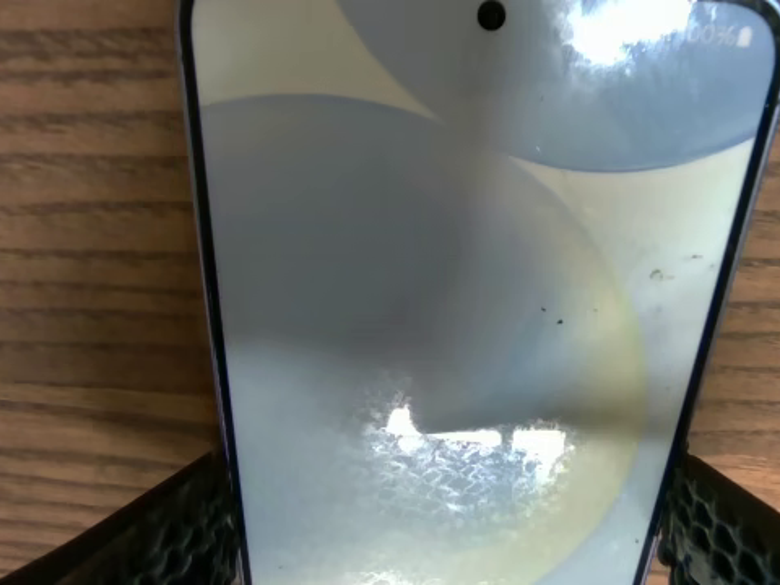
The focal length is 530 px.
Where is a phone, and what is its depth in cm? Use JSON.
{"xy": [480, 161], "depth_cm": 6.7}
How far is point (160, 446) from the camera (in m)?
0.096
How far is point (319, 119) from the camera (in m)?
0.064
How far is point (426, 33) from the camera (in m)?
0.061
